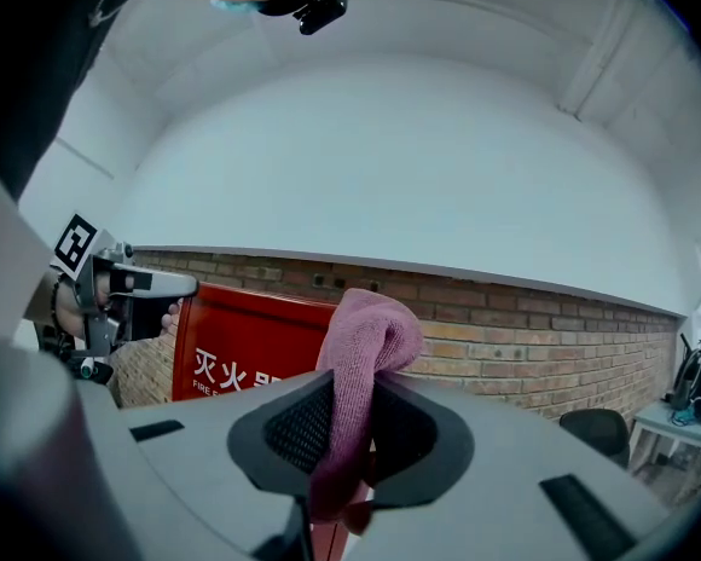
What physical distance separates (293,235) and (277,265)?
0.194 meters

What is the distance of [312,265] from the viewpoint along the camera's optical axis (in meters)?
0.656

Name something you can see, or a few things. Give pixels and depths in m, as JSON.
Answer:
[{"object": "pink cloth", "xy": [369, 333], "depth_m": 0.098}]

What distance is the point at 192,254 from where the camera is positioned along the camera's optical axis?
788mm

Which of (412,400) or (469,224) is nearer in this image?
(412,400)

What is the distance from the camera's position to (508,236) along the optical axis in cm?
44.1

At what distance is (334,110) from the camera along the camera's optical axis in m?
0.655

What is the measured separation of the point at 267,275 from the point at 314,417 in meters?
0.684

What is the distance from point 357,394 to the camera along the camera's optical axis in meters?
0.084

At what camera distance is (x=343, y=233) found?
516mm

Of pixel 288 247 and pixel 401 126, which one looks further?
pixel 401 126

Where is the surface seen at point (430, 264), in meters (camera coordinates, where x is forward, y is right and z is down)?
(0.462, 0.214, -0.043)

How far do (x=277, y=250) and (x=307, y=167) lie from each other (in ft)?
1.074

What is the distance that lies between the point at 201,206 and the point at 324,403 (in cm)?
93.9

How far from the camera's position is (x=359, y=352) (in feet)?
0.299

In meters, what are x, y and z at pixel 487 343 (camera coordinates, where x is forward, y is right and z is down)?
(0.503, 0.453, 0.211)

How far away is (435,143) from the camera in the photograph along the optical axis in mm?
541

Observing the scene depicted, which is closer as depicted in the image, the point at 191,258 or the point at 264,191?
the point at 264,191
